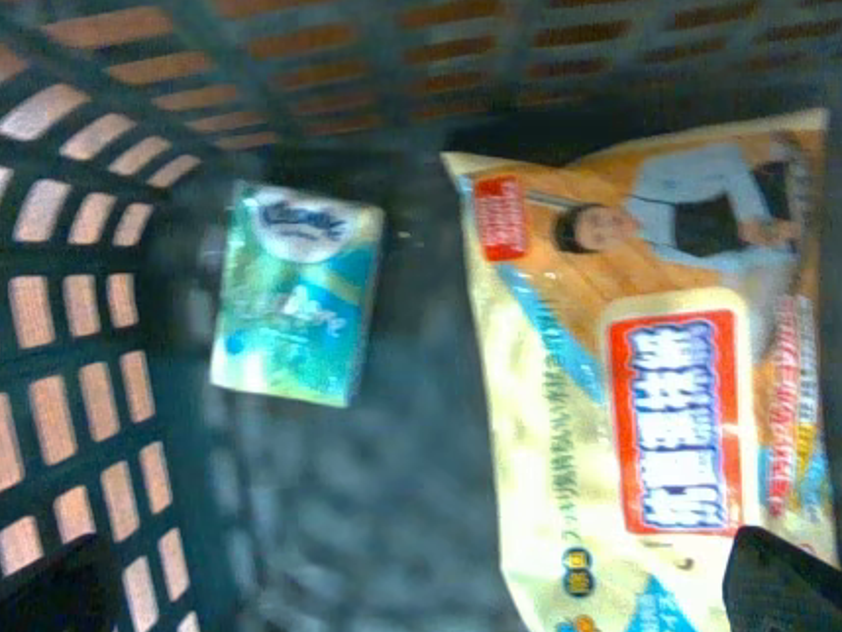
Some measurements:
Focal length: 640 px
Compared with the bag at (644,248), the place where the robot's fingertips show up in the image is lower.
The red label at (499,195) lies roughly 5.8 inches from the fingertips.
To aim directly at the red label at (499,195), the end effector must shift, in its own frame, up.
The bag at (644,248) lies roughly 6.1 inches from the fingertips.
